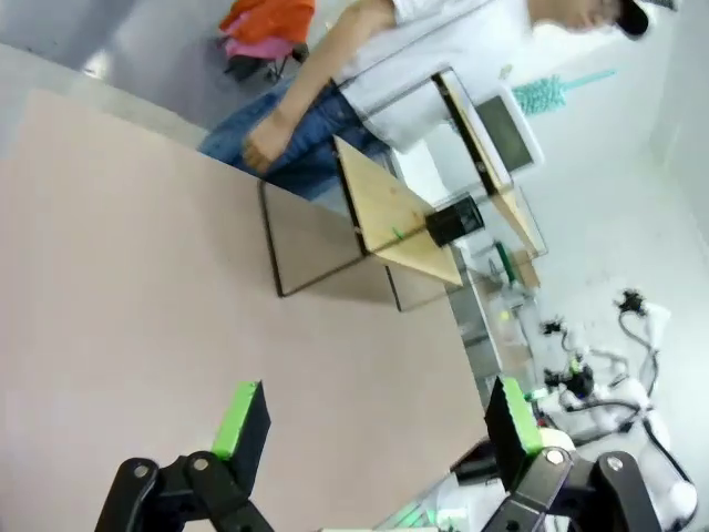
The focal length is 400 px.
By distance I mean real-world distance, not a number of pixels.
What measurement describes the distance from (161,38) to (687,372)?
173.94 inches

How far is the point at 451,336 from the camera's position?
1147mm

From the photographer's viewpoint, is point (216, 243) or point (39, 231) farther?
point (216, 243)

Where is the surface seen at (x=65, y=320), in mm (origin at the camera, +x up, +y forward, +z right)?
(-45, 303, -267)

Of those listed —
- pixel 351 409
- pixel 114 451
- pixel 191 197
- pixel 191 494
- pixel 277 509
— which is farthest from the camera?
pixel 351 409

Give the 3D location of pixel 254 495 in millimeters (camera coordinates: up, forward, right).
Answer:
(-255, 399, -114)

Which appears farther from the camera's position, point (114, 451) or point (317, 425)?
point (317, 425)

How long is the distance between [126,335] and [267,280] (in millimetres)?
247

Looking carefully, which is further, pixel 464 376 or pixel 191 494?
pixel 464 376

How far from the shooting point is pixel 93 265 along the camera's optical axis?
13.74 inches

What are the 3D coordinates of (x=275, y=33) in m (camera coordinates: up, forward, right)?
(1.261, 1.844, -0.419)

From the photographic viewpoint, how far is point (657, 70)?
209.6 cm

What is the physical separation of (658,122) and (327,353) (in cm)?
371.0

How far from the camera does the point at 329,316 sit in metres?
0.67

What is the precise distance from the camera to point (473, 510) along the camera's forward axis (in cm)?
88.5

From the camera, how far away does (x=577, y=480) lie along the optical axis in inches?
2.97

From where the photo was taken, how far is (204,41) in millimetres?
2015

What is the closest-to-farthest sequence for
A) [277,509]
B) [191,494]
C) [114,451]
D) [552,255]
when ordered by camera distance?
[191,494], [114,451], [277,509], [552,255]

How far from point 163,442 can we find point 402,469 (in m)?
0.46

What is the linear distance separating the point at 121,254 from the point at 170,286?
0.07 metres

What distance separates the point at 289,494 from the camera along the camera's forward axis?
1.453 feet

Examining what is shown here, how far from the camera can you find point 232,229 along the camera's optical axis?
0.55 metres

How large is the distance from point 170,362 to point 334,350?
30.5 cm
